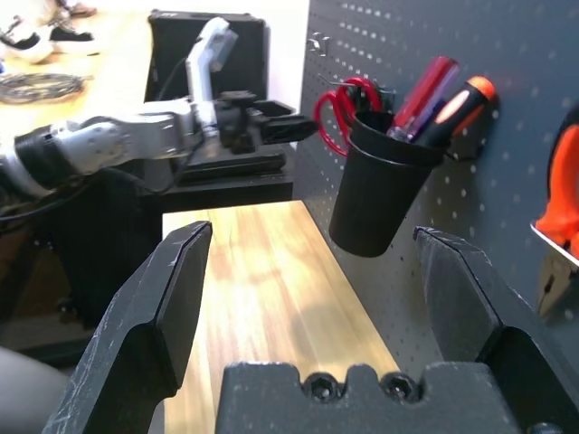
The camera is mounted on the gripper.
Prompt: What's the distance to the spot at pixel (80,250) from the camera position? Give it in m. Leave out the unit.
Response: 0.966

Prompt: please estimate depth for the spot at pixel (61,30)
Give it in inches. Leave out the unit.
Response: 49.2

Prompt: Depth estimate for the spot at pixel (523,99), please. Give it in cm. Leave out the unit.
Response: 25.3

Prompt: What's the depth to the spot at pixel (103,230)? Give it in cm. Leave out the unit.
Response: 94.4

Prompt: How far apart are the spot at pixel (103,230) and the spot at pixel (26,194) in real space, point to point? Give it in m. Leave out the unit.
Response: 0.622

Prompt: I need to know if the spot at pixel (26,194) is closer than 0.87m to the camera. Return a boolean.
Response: true

